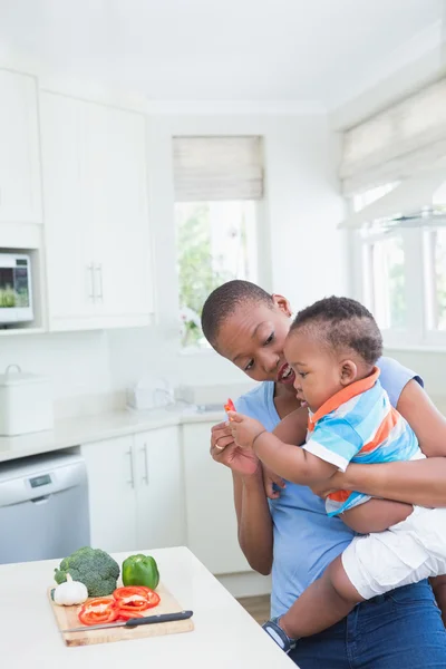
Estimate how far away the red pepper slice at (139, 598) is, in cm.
138.3
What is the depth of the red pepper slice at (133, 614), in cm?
135.4
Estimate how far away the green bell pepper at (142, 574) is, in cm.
148.5
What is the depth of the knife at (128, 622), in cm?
132.6
